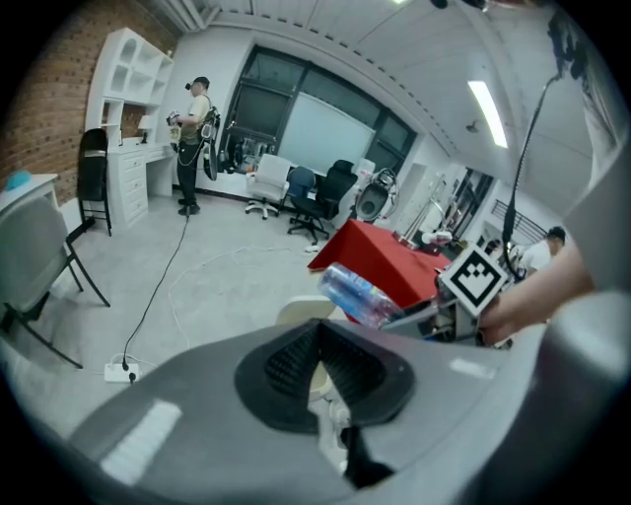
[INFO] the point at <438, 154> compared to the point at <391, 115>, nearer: the point at <391, 115>
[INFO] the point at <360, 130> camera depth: 2.40 m
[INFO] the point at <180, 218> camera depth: 1.33 m
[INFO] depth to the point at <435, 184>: 2.62 m
